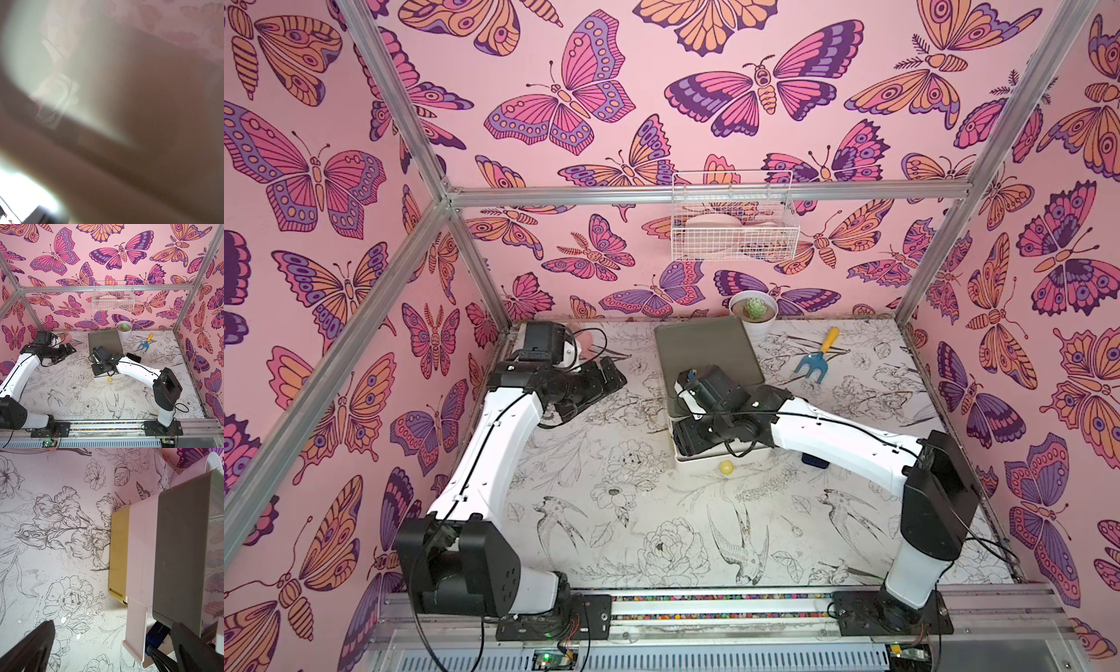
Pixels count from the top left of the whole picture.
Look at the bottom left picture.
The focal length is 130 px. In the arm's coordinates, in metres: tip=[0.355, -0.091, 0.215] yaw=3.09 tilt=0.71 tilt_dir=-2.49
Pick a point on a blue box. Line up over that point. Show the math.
Blue box: at (156, 634)
Where the gripper would land: (61, 580)
Offset right in the picture ~ 0.138 m
Offset up in the picture ~ -0.087 m
Picture right, in the arm's axes = (cos(yaw), sin(yaw)) = (cos(3.09), sin(3.09)) = (-0.999, 0.052)
Picture up, in the arm's axes = (-sin(yaw), cos(yaw)) = (-0.052, -0.999)
Move = offset right * picture right + offset up * picture up = 0.138 * (-0.999, 0.052) + (-0.087) * (-0.052, -0.999) = (-0.133, 0.094) m
New position = tip + move = (0.355, -0.091) + (-0.133, 0.094) = (0.222, 0.003) m
Length of the move = sqrt((-0.133)**2 + 0.094**2) = 0.163 m
Lined up before the move (within 0.02 m)? 0.163 >= 0.02, so no
